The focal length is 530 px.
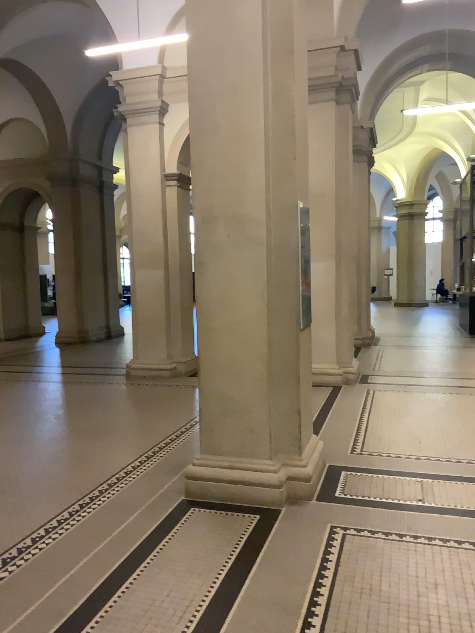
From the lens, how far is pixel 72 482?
398 centimetres

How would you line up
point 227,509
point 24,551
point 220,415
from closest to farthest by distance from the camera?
point 24,551 < point 227,509 < point 220,415

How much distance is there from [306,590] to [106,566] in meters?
1.08

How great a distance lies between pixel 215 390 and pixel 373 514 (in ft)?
4.33

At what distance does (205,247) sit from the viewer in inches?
145

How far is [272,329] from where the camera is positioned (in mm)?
3693

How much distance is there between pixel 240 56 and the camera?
3529 mm

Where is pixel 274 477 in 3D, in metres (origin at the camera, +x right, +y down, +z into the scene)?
(0.26, 1.15, 3.61)

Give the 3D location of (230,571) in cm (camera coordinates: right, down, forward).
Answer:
(-3, 138, 277)

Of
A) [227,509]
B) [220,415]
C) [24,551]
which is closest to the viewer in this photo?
[24,551]

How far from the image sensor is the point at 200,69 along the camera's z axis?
363 cm

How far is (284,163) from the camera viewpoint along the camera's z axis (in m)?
3.62

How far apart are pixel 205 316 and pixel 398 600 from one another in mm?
2075

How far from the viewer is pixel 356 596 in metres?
2.53

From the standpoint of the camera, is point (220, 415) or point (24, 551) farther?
point (220, 415)

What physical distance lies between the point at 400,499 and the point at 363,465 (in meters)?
0.61

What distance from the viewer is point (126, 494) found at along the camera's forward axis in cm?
375

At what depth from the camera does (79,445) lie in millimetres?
4781

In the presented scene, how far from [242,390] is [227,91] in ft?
6.74

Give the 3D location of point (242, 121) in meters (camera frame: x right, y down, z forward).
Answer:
(0.04, -1.27, 3.55)

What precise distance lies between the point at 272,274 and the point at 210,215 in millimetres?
597
